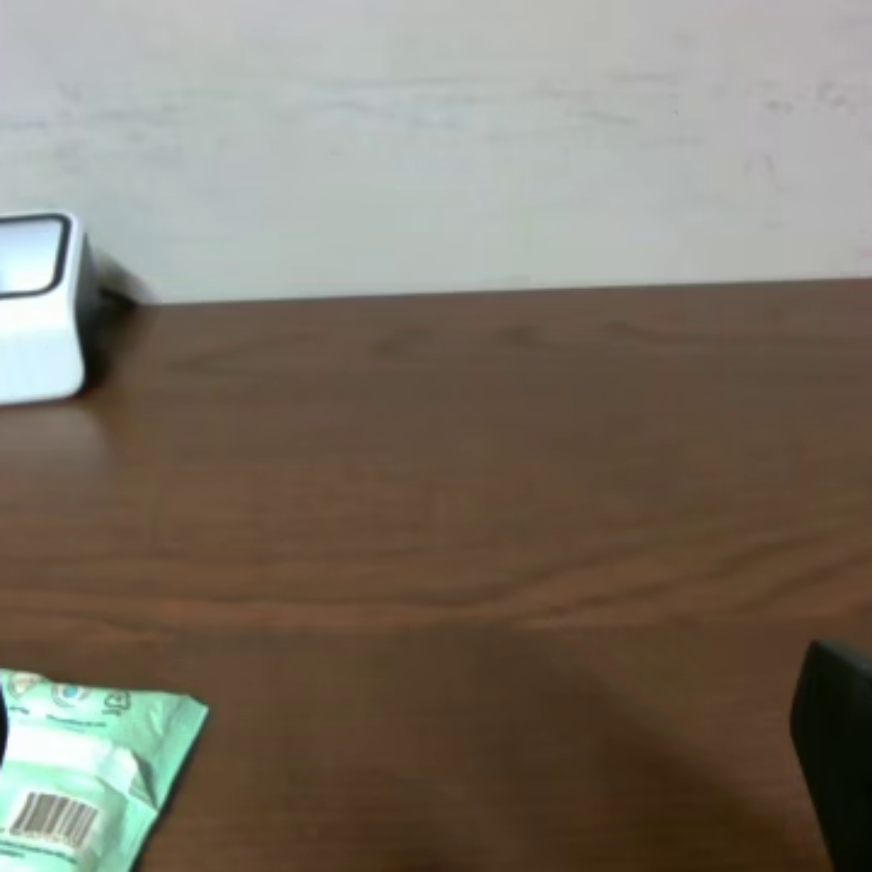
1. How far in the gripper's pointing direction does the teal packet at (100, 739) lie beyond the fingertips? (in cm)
11.7 cm.
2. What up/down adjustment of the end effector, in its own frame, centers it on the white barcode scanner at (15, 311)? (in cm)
5.7 cm down.
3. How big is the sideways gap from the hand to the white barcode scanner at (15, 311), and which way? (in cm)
22.5 cm left.
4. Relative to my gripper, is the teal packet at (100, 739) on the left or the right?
Left.
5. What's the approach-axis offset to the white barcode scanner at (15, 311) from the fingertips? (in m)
0.381 m.
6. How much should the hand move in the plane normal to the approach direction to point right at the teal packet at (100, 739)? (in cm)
9.4 cm left, 12.5 cm down.
